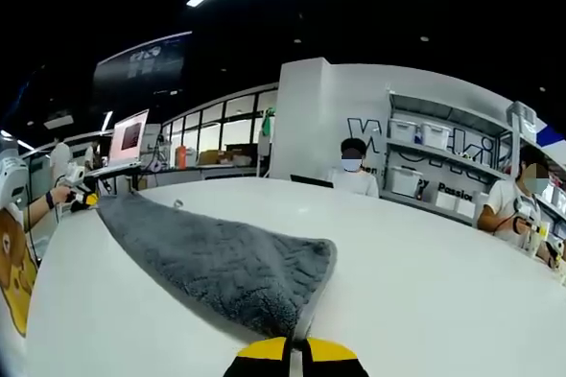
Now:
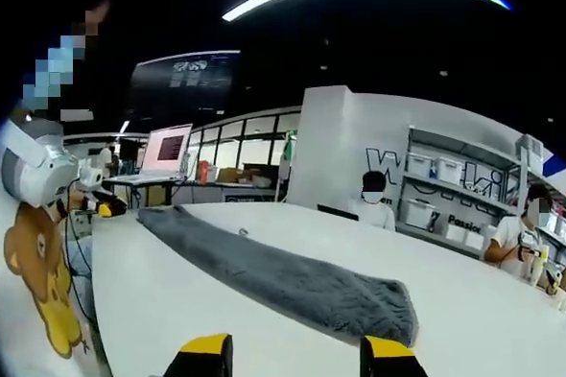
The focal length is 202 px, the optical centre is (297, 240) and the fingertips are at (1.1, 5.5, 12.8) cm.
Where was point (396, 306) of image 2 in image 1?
[306, 274]
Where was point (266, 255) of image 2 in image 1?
[182, 223]
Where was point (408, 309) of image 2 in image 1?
[321, 279]
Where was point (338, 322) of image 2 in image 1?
[197, 290]
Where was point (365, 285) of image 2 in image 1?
[278, 247]
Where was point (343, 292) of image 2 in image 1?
[235, 253]
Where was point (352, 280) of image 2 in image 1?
[259, 240]
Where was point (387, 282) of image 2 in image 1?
[312, 242]
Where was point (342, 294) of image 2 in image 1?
[231, 256]
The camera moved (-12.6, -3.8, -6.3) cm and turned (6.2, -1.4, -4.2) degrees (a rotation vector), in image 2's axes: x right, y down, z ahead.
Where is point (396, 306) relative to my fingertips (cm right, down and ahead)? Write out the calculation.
Match in image 1: (306, 274)
Lens distortion: too large to triangulate
Depth: about 23.2 cm
Right of the camera: about 12.9 cm
Down from the camera: about 8.5 cm
Offset = (right, down, depth) - fingertips = (12.9, 8.5, 23.2) - (1.1, 5.5, 12.8) = (11.8, 3.0, 10.4) cm
Between the fingers? no
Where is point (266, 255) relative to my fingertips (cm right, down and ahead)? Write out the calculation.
Match in image 1: (182, 223)
Lens distortion: too large to triangulate
Depth: about 36.2 cm
Right of the camera = (x - centre x) * depth / focal length = (266 - 297) * 36.2 / 202 = -5.6 cm
Down from the camera = (y - centre y) * depth / focal length = (255 - 240) * 36.2 / 202 = 2.7 cm
Offset = (right, down, depth) - fingertips = (-5.6, 2.7, 36.2) - (1.1, 5.5, 12.8) = (-6.7, -2.8, 23.4) cm
Between the fingers? no
